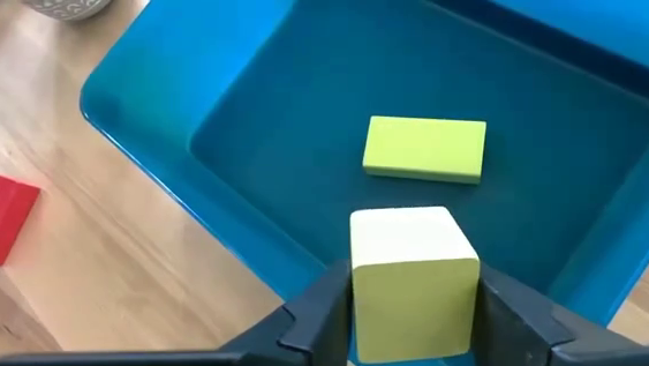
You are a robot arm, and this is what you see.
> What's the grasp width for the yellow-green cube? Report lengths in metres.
0.030 m.
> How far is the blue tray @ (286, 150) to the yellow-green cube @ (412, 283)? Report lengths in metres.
0.163 m.
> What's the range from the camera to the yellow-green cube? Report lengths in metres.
0.089 m.
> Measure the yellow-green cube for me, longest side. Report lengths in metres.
0.042 m.
